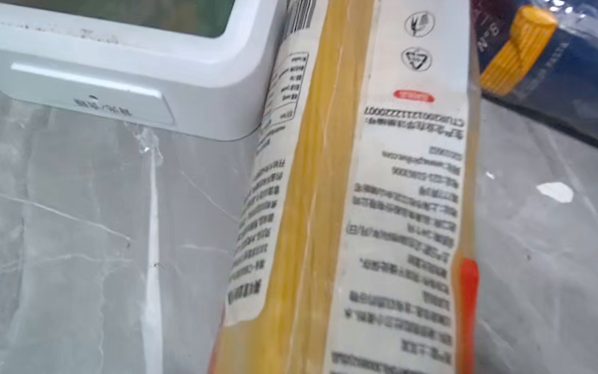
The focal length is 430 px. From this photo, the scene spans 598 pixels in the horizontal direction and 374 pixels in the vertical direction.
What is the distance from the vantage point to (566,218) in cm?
17.6

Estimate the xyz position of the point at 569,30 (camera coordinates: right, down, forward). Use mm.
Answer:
(89, -49, 149)

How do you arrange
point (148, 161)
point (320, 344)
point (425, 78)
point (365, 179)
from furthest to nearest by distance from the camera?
point (148, 161), point (425, 78), point (365, 179), point (320, 344)

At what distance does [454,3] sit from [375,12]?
0.03 metres

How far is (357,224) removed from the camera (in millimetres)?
124

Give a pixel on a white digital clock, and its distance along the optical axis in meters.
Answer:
(105,9), 0.154 meters

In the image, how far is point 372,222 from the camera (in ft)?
0.41

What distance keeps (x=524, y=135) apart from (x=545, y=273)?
0.06m

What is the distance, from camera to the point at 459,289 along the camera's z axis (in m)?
0.12

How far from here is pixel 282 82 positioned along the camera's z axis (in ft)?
0.52

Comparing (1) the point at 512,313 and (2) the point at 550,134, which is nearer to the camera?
(1) the point at 512,313

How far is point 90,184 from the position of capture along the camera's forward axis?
174 mm

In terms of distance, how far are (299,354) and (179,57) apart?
0.332ft

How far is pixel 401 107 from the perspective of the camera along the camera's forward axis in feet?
0.48

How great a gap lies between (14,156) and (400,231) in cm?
16.6

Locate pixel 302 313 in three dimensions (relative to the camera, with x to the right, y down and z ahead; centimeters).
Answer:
(0.1, 3.1, 11.2)

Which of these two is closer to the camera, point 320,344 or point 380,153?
point 320,344

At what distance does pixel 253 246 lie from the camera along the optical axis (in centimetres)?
12.7
